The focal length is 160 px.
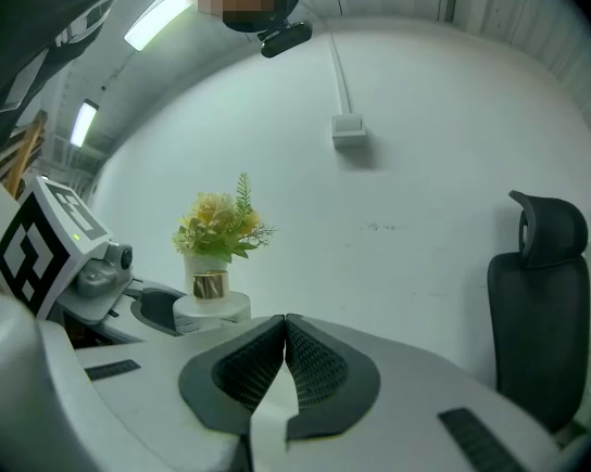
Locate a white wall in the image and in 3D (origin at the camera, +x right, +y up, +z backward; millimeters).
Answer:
[417, 168], at (297, 159, -327)

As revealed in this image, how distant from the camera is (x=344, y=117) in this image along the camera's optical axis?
0.37 meters

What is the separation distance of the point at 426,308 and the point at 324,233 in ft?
0.93

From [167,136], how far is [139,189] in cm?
38.7

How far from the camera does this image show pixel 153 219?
644mm

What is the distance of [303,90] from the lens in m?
0.47

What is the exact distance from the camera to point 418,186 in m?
0.32

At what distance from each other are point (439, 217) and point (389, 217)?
0.12 metres

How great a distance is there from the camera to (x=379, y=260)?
33.2 cm

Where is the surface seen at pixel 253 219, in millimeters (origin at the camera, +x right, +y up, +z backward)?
(-66, 25, -250)

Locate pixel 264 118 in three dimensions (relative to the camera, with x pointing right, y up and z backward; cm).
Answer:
(-10.7, 41.8, -49.8)

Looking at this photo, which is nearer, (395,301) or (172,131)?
(395,301)

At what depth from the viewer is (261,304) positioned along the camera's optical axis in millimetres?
403

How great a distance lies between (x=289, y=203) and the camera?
41.9 centimetres

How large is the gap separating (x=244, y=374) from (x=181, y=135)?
1.05 metres

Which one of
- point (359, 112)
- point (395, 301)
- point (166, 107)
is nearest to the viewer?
point (395, 301)

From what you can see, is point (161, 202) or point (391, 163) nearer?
point (391, 163)

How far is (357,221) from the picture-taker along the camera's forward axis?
1.175 ft
